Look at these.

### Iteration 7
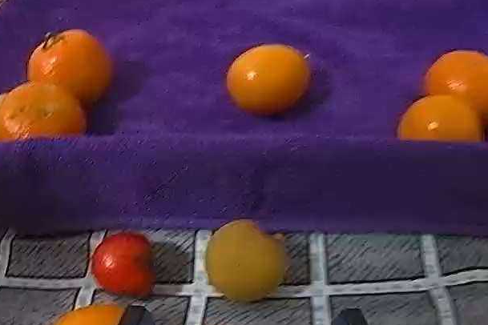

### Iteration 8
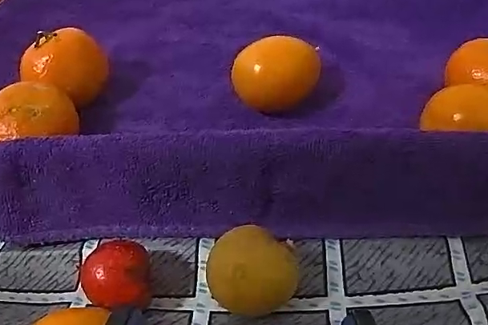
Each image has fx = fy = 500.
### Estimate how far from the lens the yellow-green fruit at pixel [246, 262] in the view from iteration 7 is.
15.9 centimeters.

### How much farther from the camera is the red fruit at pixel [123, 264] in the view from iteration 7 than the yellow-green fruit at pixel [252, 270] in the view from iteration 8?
2.4 centimeters.

